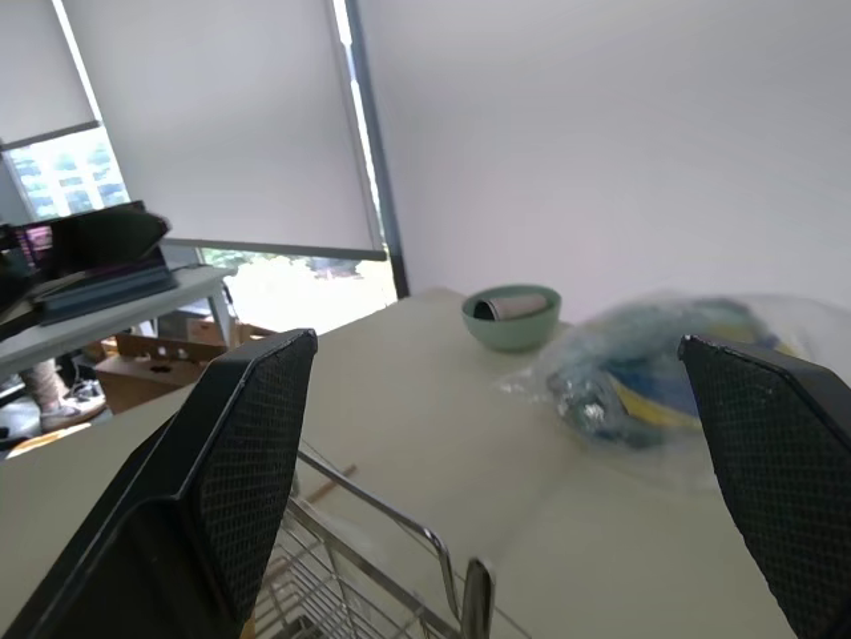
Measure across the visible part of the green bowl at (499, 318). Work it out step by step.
Actual span ≈ 13.0 cm
Endpoints: (463, 318), (557, 318)
Span in pixels = 557 - 463 = 94 px
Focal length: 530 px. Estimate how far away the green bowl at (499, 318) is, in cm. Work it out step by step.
Distance = focal length · actual span / span in pixels = 530 · 13.0 / 94 = 73.3 cm
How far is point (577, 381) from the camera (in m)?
0.49
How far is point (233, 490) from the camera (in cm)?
6.7
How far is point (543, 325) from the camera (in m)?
0.69
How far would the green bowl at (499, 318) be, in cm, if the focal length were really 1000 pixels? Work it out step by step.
Distance = focal length · actual span / span in pixels = 1000 · 13.0 / 94 = 138.3 cm
